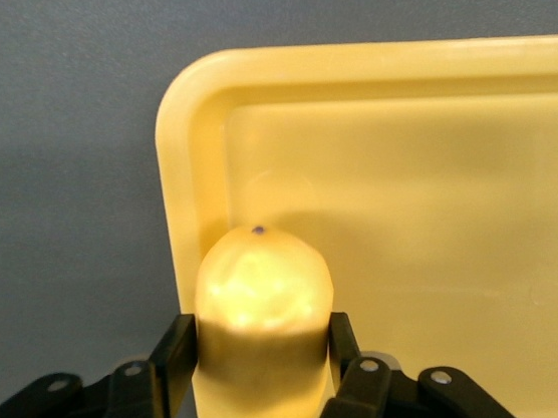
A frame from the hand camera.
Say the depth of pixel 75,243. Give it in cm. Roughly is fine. That's 21 centimeters.
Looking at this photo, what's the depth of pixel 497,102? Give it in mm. I'd say 181 millimeters.
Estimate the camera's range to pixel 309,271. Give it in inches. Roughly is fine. 6 inches or so.
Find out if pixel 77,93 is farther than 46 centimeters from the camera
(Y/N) N
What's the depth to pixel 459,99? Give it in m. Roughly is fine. 0.18 meters, roughly.
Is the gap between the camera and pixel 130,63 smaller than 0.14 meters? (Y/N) N
